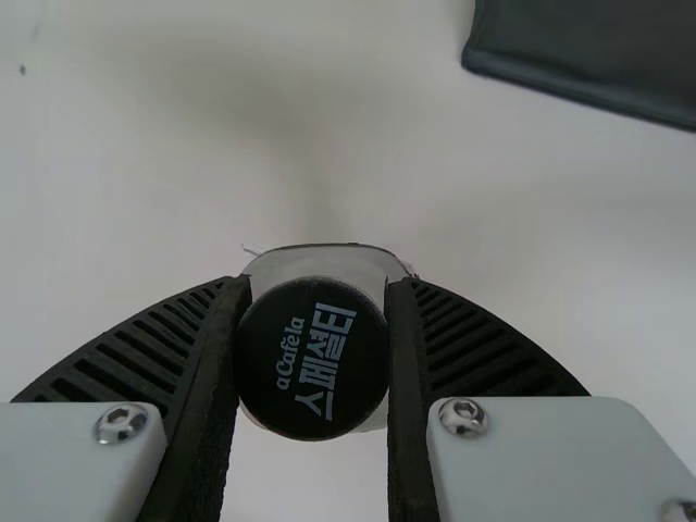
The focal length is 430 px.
Input: Is the spot at pixel (49, 143) less than 500 millimeters from the camera? (yes/no)
Output: Yes
Input: Is the spot at pixel (449, 190) less than 200 millimeters from the camera? (yes/no)
Output: No
Input: Is the spot at pixel (485, 220) less than 700 millimeters from the camera? (yes/no)
Output: Yes
Input: Is the spot at pixel (131, 69) less than 700 millimeters from the camera? (yes/no)
Output: Yes
Input: Is the spot at pixel (223, 269) less than 200 millimeters from the camera? (yes/no)
Output: No
Input: Is the spot at pixel (534, 320) less than 200 millimeters from the camera? (yes/no)
Output: No
Input: Report the depth value at the spot at pixel (149, 346).
Output: It's roughly 85 millimeters from the lens.
